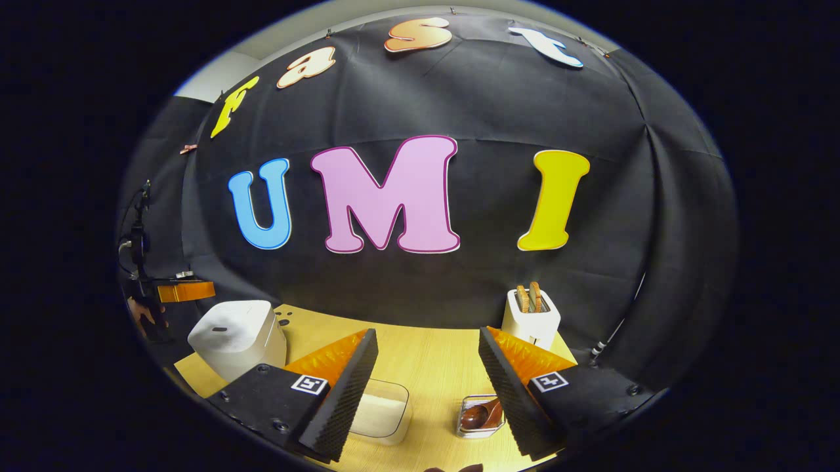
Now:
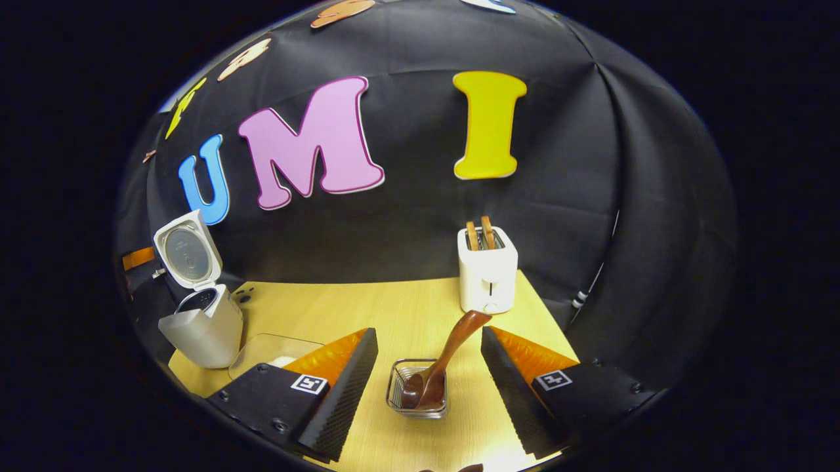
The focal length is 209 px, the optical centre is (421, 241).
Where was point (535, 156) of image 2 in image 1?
[584, 229]
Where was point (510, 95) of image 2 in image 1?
[575, 174]
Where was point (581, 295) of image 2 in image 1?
[601, 344]
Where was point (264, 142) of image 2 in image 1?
[342, 185]
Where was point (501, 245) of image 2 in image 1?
[547, 309]
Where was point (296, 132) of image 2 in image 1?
[380, 184]
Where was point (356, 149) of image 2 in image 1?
[439, 215]
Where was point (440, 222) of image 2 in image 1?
[493, 282]
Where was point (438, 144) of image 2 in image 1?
[508, 217]
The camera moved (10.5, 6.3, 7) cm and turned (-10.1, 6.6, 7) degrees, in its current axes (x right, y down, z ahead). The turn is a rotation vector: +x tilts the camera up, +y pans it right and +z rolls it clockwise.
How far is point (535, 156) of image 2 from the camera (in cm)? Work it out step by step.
Same point in image 1: (584, 229)
Lens distortion: too large to triangulate
Estimated depth ≈ 40.1 cm
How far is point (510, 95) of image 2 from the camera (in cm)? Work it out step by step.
Same point in image 1: (575, 174)
Lens distortion: too large to triangulate
Estimated depth ≈ 30.9 cm
